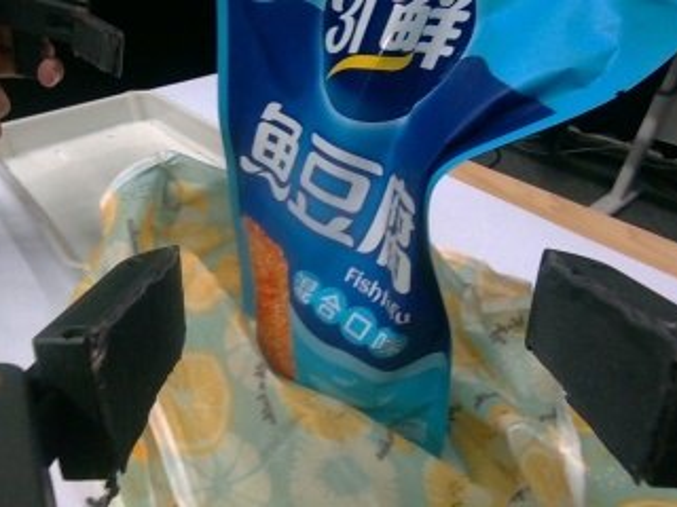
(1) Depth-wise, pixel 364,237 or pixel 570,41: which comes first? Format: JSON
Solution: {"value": "pixel 570,41"}
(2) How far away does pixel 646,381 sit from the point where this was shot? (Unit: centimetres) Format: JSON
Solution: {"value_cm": 6.6}
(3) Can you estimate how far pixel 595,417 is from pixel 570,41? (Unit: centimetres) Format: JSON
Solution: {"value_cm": 9.6}
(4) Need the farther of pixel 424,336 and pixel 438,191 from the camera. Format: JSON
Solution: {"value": "pixel 438,191"}
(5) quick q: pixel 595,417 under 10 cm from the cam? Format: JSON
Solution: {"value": true}
